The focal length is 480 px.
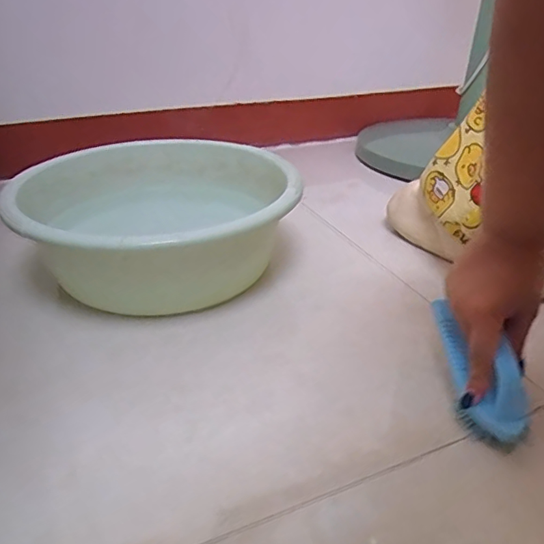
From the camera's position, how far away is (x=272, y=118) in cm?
103.3

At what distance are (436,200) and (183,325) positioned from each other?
34.5 centimetres

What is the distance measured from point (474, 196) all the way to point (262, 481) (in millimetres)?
381

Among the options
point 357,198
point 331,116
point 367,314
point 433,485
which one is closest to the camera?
point 433,485

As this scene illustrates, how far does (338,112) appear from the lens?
109.0cm

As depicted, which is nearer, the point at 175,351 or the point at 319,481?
the point at 319,481

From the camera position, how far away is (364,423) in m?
0.406

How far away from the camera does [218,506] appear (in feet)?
1.101

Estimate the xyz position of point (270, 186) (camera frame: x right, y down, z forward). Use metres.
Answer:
(-0.002, -0.117, 0.663)

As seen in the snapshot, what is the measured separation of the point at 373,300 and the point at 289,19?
0.644 meters

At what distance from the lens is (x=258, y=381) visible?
0.442 meters

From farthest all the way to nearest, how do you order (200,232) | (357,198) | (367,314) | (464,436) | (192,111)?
(192,111), (357,198), (367,314), (200,232), (464,436)

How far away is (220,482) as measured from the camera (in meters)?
0.351

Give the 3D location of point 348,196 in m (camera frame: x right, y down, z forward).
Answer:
(0.131, -0.130, 0.833)

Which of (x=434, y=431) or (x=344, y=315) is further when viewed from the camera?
(x=344, y=315)

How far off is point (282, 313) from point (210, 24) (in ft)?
1.642

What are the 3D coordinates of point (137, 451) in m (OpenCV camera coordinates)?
(-0.104, 0.140, 0.372)

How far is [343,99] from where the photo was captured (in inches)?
43.11

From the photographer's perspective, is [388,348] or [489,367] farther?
[388,348]

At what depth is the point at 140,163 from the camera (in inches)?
27.71

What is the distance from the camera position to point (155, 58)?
1.034m

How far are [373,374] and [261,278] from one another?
19.3 centimetres

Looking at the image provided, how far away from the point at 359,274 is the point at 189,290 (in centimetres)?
22.2
